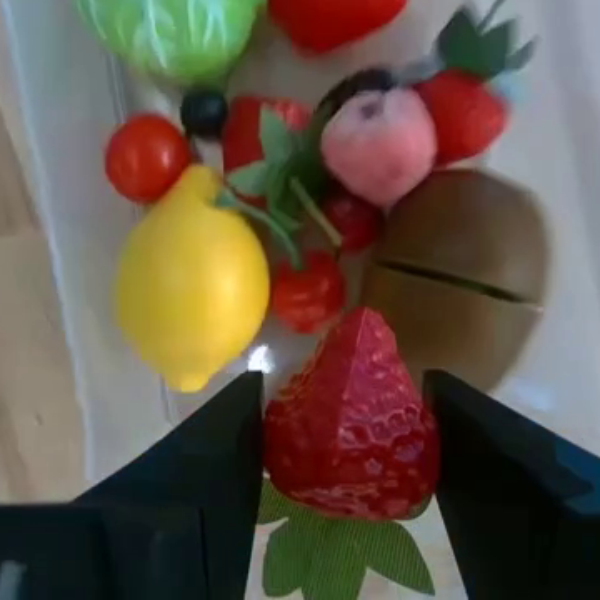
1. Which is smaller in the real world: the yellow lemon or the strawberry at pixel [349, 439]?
strawberry
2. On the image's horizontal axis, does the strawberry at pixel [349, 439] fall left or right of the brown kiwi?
left
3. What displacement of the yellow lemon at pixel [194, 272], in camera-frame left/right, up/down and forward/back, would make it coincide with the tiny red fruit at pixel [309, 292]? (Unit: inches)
1.2 right, then 0.2 down, then 0.6 forward
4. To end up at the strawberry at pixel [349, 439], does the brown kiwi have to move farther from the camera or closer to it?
closer
